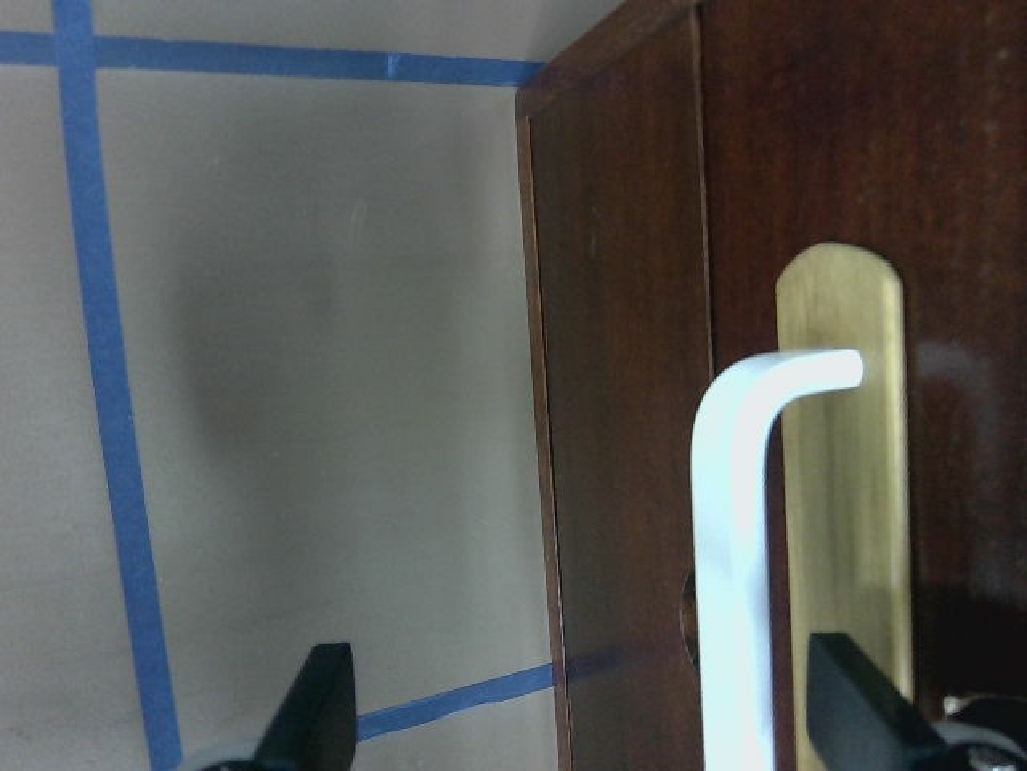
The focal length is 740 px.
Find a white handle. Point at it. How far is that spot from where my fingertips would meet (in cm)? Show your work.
Where the fingertips would meet: pixel (575, 655), depth ~ 16.0 cm
White handle: pixel (740, 408), depth ~ 13.4 cm
Forward = object depth - fingertip depth = 13.4 - 16.0 = -2.6 cm
Right of the fingertips ~ 2.8 cm
Down from the fingertips ~ -5.4 cm
Straight-line distance = sqrt(forward**2 + right**2 + down**2) = sqrt((-2.6)**2 + 2.8**2 + (-5.4)**2) = 6.6 cm
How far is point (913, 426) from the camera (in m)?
0.14
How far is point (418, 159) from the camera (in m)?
0.27
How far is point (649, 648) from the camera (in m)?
0.23
